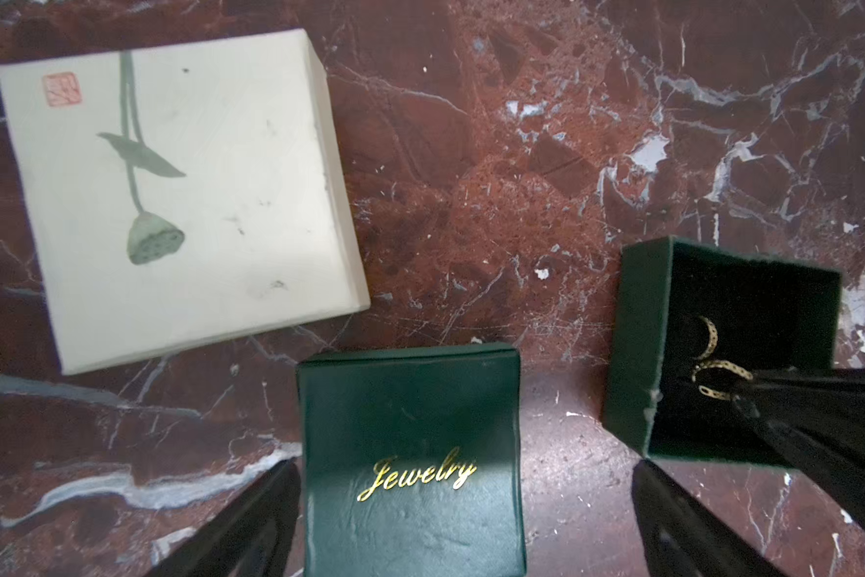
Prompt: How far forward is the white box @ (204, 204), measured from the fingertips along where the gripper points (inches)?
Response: Approx. 1.6 inches.

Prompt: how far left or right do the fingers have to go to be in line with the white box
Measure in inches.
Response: 3.2 inches left.

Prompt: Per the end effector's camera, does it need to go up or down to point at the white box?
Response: Up.

